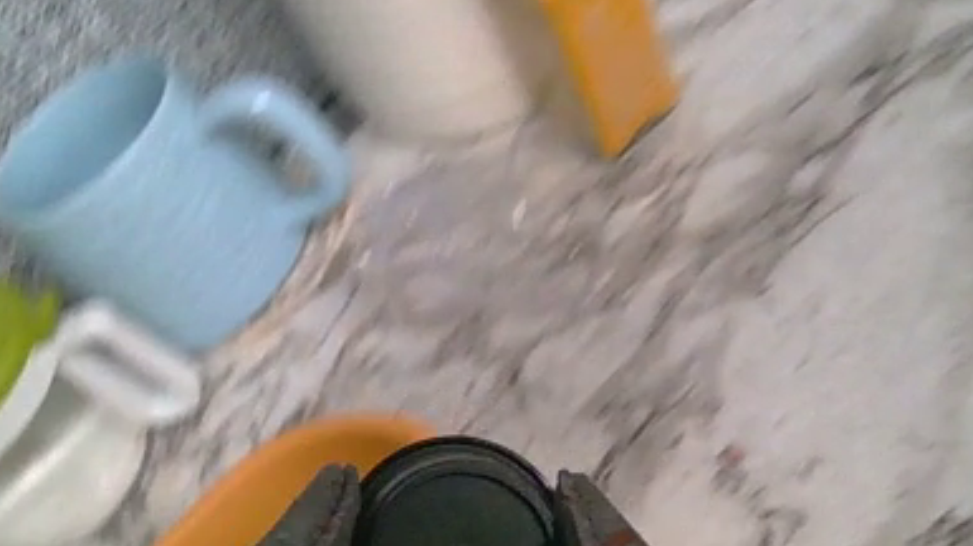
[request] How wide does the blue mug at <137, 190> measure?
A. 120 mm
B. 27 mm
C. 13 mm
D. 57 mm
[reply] A.
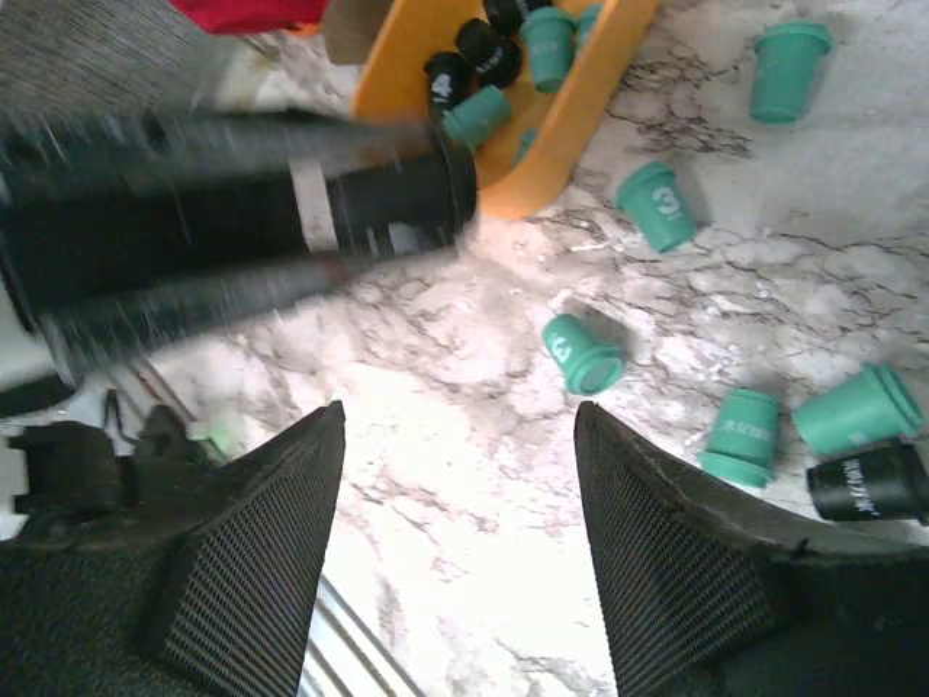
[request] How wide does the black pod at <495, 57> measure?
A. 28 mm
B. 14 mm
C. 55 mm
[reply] A.
